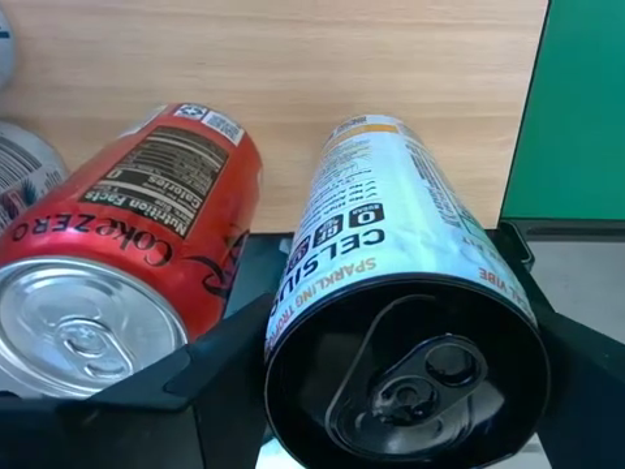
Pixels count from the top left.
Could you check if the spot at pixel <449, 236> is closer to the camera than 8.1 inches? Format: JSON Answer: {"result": true}
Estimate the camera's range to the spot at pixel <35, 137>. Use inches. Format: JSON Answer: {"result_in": 8.3}
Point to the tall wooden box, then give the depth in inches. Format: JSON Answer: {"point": null, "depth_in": null}
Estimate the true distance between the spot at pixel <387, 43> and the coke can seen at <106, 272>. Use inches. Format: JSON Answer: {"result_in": 5.9}
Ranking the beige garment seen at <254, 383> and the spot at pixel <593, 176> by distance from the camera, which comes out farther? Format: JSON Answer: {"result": null}
